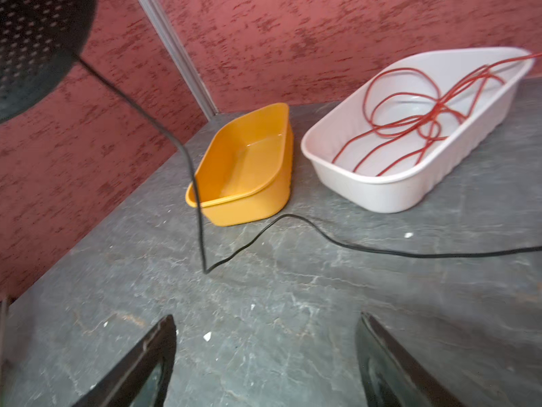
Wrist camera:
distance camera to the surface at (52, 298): 43.9 cm
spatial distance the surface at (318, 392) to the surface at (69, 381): 32.6 cm
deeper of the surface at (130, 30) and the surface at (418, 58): The surface at (130, 30)
